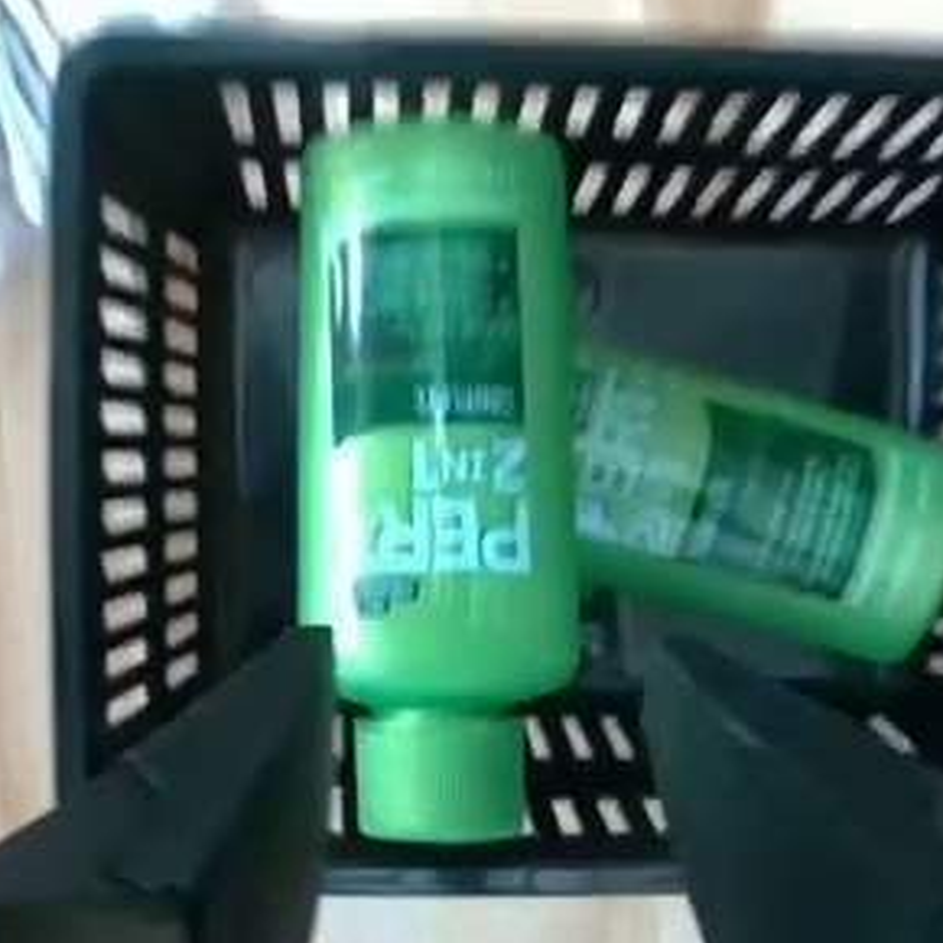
The width of the green bottle at (437, 554) is 0.038 m.
Taking its longest dimension, the green bottle at (437, 554) measures about 0.097 m.
The green bottle at (437, 554) has a depth from the camera of 0.141 m.
